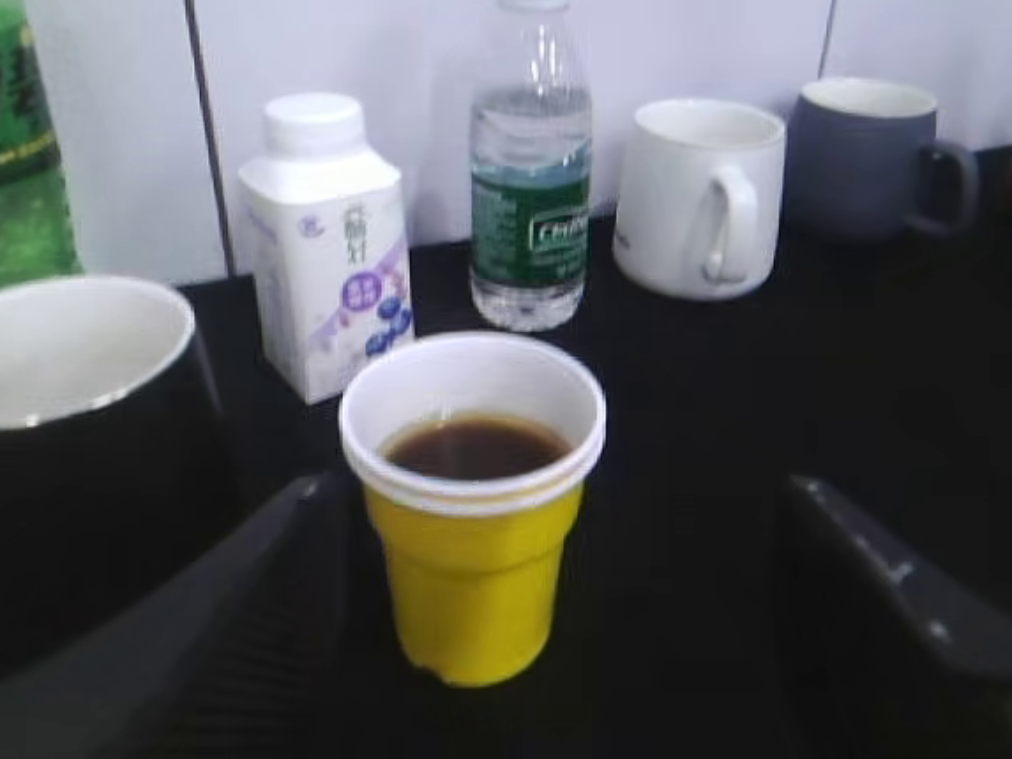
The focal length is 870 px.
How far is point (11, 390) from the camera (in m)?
0.249
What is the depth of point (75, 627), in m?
0.250
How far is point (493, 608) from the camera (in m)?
0.231
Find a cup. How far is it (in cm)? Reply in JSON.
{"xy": [474, 548], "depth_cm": 21.6}
